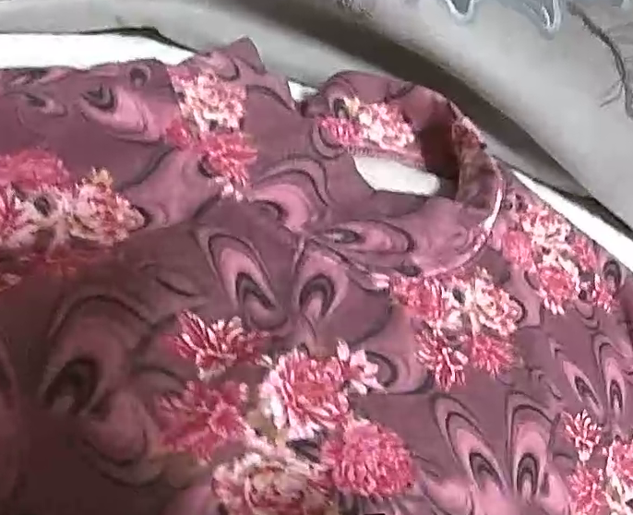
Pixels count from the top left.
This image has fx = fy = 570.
**Question:** I want to know how far the spot at 460,273 is from the camera. Roughly is fine. Use a full sentence.
**Answer:** The camera is separated from the spot at 460,273 by 19 cm.

**Question:** Tell me: the spot at 327,277 or the spot at 8,397, which is nearer the camera? Use a full sentence.
**Answer:** Between the spot at 327,277 and the spot at 8,397, the one that comes first in depth is the spot at 8,397.

**Question:** Say the depth of the spot at 265,228. Roughly is fine. Use a full sentence.
**Answer:** Relative to the camera, the spot at 265,228 sits at a depth of 16 cm.

**Question:** what depth is the spot at 165,193 at
Roughly is fine. Use a full sentence.
**Answer:** Relative to the camera, the spot at 165,193 sits at a depth of 16 cm.

